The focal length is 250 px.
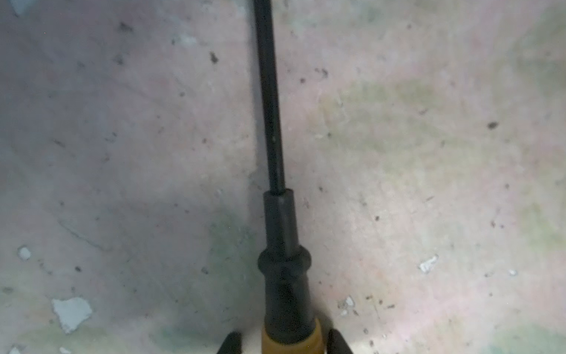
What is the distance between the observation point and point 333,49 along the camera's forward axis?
66 mm

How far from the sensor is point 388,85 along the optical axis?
0.225 ft

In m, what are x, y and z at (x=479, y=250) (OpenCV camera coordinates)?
(0.067, 0.024, 0.083)

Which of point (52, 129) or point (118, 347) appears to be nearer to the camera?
point (52, 129)

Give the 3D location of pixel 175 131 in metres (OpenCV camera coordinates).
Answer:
(-0.031, -0.012, 0.072)

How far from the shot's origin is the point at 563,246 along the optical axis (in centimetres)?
8.4

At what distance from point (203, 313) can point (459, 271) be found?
3.62 inches

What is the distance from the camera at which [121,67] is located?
6.7cm

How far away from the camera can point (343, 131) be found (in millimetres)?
72

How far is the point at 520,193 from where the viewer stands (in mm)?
78

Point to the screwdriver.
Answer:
[282,262]

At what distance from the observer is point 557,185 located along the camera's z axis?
7.7 centimetres

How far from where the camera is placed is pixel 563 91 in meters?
0.070

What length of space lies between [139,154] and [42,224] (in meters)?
0.040

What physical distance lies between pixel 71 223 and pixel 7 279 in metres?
0.032

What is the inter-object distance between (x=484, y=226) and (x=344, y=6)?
7.7 cm

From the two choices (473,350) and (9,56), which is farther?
(473,350)
